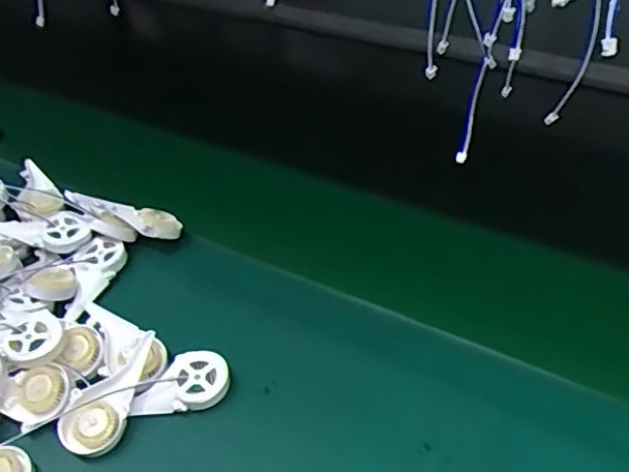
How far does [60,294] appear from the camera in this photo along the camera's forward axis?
537 mm

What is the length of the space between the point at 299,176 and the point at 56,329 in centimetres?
57.3

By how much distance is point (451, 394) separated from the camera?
1.514 feet

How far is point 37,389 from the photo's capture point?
0.469m

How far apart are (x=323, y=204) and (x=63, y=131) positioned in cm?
42.2

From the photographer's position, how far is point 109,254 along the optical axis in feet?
1.870

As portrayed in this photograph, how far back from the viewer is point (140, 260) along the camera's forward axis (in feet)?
1.928

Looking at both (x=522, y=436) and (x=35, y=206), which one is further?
(x=35, y=206)

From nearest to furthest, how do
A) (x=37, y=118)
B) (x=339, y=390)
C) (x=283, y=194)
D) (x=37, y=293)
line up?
(x=339, y=390)
(x=37, y=293)
(x=37, y=118)
(x=283, y=194)

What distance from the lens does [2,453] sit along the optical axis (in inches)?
17.42

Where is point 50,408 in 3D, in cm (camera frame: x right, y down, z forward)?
(-19.4, 12.7, 47.1)

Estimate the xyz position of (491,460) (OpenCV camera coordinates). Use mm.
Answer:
(117, 148, 424)

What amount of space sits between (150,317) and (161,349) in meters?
0.037

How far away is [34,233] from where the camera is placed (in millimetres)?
578

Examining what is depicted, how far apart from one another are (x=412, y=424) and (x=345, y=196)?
0.683 metres

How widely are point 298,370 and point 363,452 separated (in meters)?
0.085

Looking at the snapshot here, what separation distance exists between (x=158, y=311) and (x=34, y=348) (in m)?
0.099

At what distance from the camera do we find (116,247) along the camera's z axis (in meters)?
0.574

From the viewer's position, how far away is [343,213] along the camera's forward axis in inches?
43.31

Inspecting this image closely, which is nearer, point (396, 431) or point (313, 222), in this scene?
point (396, 431)

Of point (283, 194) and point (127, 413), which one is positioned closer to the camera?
point (127, 413)

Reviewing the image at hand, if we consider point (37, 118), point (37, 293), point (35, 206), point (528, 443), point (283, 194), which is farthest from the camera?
point (283, 194)

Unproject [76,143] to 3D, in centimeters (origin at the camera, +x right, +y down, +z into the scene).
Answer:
(-31.8, -12.4, 85.6)
